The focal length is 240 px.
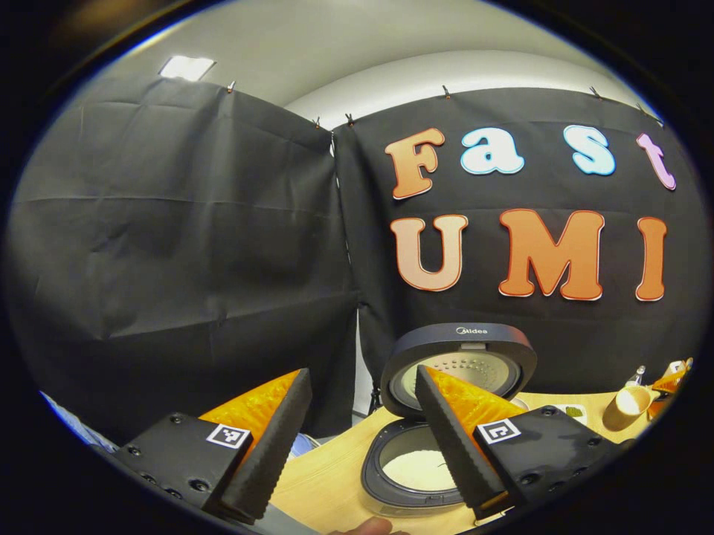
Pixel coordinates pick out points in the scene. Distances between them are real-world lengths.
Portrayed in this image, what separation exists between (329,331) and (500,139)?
3.762 ft

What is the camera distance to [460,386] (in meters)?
0.109

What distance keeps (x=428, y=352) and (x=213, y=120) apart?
1012 millimetres

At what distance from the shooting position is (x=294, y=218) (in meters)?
0.921

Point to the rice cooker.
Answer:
[410,468]

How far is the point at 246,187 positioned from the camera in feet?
2.418

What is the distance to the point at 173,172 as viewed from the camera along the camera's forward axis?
50.3 centimetres

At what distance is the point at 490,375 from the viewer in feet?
0.922

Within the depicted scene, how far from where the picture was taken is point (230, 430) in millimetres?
61

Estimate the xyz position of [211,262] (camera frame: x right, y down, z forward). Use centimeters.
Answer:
(-42.9, -1.7, 61.0)

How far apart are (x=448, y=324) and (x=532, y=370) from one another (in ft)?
0.501

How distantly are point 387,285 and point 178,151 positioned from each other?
1.069 m

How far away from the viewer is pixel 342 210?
46.77 inches

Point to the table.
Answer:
(325, 483)

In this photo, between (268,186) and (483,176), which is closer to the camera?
(483,176)

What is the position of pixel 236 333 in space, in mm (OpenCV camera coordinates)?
(-374, 231, 644)

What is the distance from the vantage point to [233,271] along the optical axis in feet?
2.210

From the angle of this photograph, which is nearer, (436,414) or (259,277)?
(436,414)
